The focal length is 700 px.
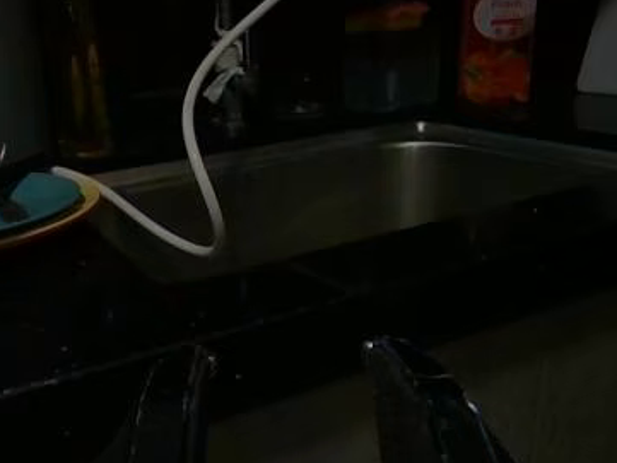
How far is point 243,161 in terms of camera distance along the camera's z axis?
0.83 m

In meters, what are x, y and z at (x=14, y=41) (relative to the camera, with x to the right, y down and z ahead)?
(-0.279, -0.180, 0.640)

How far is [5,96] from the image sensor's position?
645 mm

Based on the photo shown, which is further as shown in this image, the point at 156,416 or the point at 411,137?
the point at 411,137

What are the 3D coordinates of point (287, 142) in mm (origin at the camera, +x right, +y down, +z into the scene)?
(-30, -109, 866)

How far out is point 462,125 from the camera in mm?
912

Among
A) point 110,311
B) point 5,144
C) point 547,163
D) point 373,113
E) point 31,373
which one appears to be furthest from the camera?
point 373,113

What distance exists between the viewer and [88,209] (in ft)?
1.56

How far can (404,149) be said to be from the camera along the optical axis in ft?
3.03

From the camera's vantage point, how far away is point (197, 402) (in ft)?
0.29

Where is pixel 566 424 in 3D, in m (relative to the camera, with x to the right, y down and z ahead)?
(0.197, 0.150, 0.549)

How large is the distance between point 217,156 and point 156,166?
78mm

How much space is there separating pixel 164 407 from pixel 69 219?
390 mm

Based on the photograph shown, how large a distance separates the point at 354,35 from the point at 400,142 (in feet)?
0.51

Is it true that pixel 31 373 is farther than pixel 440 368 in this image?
Yes

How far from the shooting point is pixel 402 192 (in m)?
0.92

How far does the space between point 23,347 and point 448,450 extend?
0.28 m

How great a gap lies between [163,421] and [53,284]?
34.0 cm

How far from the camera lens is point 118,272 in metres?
0.41

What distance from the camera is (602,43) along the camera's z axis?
3.310 feet

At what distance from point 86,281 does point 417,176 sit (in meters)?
0.59

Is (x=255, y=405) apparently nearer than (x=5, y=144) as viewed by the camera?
Yes

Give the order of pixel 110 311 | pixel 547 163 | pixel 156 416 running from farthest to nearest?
1. pixel 547 163
2. pixel 110 311
3. pixel 156 416
